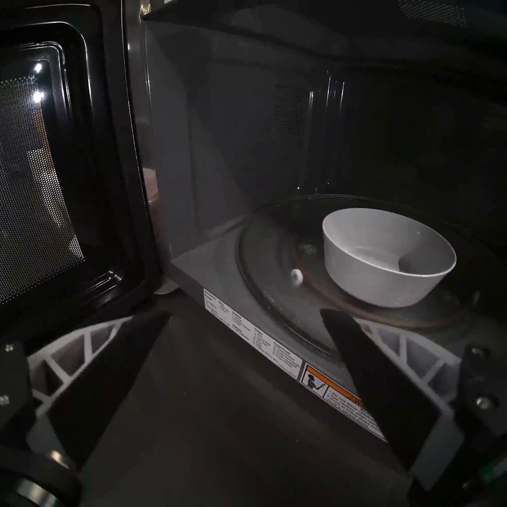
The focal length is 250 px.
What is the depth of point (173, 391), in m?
0.198
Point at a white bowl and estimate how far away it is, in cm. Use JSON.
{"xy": [387, 255], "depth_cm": 26.1}
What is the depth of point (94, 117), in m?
0.169
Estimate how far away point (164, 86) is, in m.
0.195
